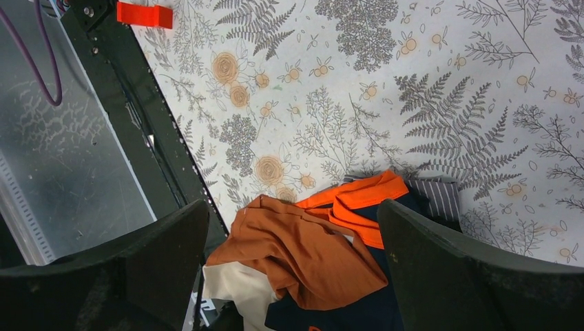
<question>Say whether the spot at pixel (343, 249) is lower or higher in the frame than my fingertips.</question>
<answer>Lower</answer>
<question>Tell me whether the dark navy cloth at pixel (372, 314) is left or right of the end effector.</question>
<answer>Right</answer>
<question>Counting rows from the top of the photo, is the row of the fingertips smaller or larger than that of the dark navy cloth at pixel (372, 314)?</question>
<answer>Smaller</answer>
